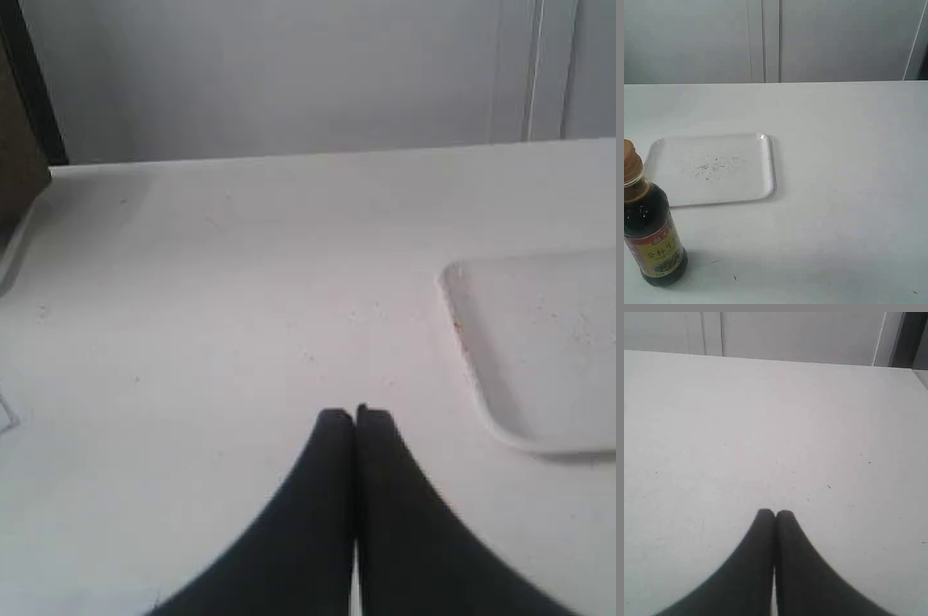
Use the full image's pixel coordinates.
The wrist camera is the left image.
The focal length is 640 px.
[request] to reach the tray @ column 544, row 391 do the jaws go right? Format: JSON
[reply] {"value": true}
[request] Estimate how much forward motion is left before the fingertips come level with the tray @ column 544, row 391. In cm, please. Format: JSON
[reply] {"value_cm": 22.8}
